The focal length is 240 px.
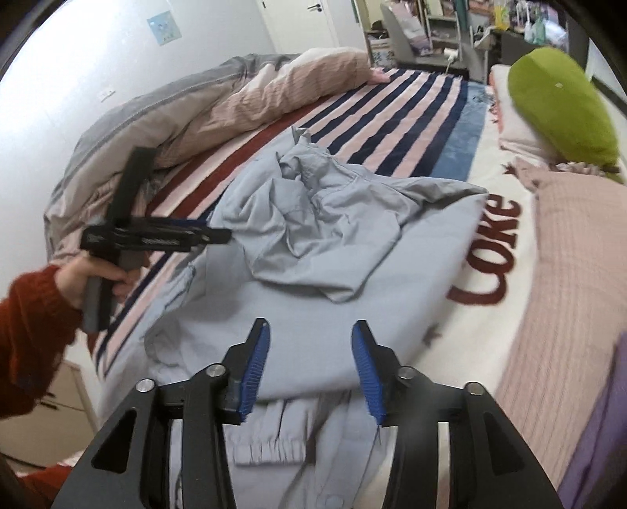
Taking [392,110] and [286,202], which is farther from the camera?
[392,110]

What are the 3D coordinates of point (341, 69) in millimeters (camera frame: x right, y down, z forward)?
(99, -593, 547)

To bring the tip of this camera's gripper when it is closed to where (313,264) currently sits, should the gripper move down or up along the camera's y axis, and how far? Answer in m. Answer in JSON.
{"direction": "up", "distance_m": 0.037}

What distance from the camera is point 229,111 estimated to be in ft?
1.812

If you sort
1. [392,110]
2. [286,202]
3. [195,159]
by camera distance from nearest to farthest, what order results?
[286,202], [392,110], [195,159]

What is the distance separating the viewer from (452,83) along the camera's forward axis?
56.6cm

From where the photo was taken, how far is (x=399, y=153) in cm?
39.8

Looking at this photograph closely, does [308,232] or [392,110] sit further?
[392,110]

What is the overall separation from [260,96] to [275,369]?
0.682 m

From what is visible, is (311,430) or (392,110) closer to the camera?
(311,430)

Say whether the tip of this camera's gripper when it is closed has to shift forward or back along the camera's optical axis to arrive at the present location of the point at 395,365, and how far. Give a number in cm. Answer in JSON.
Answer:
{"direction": "back", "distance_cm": 4.7}

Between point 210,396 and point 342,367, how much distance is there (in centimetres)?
17.5

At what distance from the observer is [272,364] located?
23.5 cm

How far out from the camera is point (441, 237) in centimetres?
25.4

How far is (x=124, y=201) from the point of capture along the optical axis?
0.627 ft

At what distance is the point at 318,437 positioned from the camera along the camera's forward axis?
0.618ft

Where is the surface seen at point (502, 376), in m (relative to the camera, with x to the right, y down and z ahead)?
(0.201, 0.115, 0.169)

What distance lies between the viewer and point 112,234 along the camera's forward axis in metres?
0.178

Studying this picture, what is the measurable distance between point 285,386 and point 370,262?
0.531ft

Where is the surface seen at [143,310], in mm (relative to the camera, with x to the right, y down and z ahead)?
(-277, 76, 329)

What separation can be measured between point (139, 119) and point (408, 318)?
0.717 meters

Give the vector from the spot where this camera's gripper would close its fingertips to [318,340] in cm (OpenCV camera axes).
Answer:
(0.8, 4.1, 11.2)

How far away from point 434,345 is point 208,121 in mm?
721

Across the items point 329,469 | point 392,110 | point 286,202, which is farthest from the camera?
point 392,110

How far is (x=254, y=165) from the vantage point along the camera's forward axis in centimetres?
35.3

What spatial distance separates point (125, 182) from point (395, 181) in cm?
34.1

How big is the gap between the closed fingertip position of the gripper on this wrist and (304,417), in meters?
0.133
